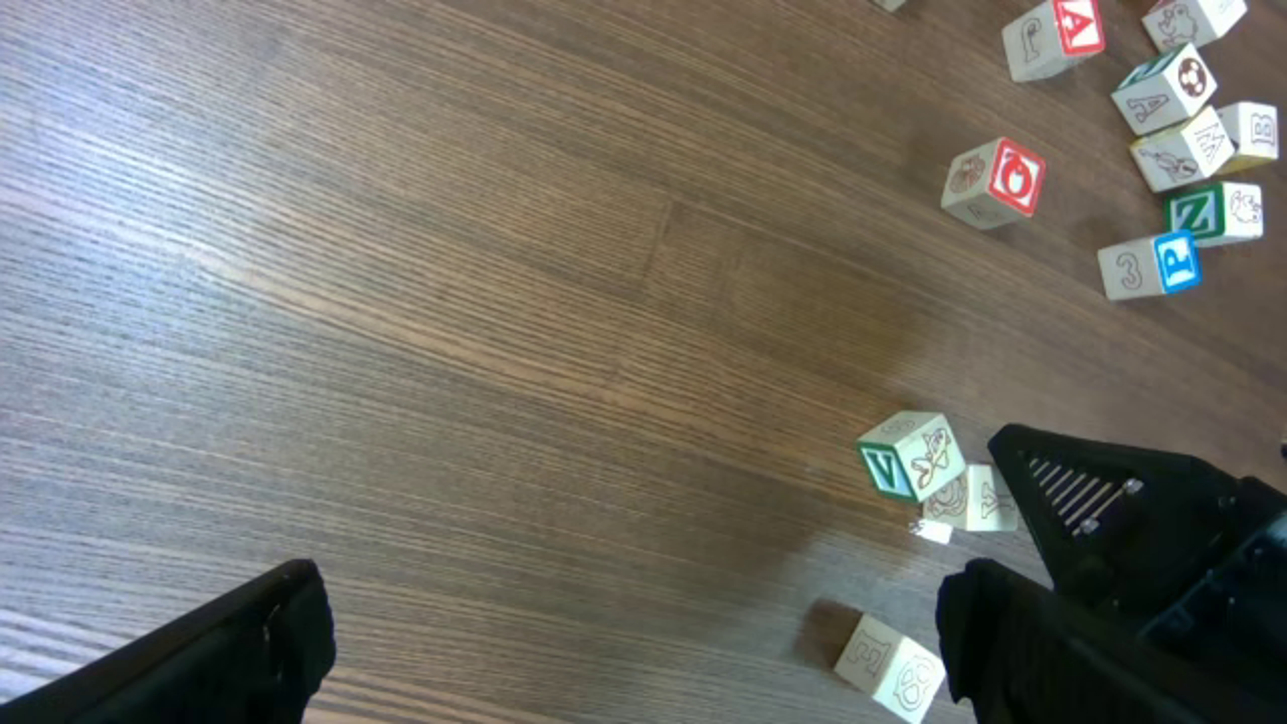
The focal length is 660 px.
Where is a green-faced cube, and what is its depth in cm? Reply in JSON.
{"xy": [1217, 210], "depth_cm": 35.5}
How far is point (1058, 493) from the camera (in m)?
0.261
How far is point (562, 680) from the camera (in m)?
0.263
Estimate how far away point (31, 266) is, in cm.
21.6
